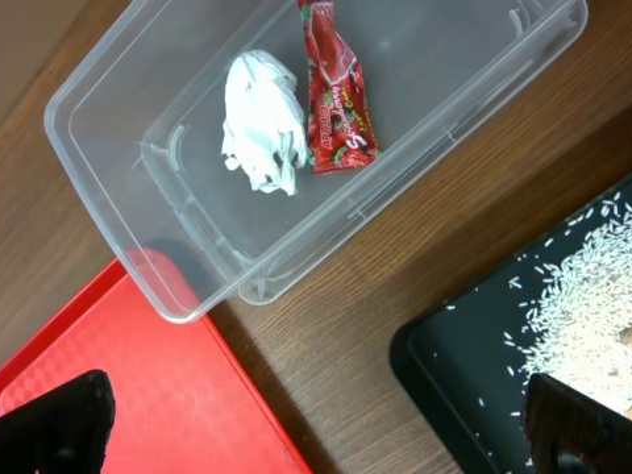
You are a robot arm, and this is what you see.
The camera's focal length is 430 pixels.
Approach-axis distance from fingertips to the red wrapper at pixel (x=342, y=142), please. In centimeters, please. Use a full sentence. The forward offset of the red wrapper at pixel (x=342, y=142) from the gripper's fingertips along the gripper's axis is 23.9 centimeters.
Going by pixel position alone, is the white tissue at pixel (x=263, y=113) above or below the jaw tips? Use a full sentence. The white tissue at pixel (x=263, y=113) appears above the jaw tips in the image.
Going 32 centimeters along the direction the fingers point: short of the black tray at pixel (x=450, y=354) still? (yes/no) No
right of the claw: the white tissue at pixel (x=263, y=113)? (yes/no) No
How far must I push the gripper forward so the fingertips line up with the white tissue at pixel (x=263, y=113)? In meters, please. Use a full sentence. Projected onto the approach axis, the distance from the fingertips to the white tissue at pixel (x=263, y=113) comes to 0.255 meters.
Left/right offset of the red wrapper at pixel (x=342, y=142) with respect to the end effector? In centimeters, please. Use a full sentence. I need to move sideways to line up with the red wrapper at pixel (x=342, y=142), and the move is 1.7 centimeters right.
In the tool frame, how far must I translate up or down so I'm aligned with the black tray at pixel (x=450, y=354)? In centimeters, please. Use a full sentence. For the arm to point straight at the black tray at pixel (x=450, y=354), its up/down shift in the gripper's frame is 13.3 centimeters down.
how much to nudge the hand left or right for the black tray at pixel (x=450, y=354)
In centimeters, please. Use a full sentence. Laterally, the black tray at pixel (x=450, y=354) lies away from the gripper tips by 9.5 centimeters right.
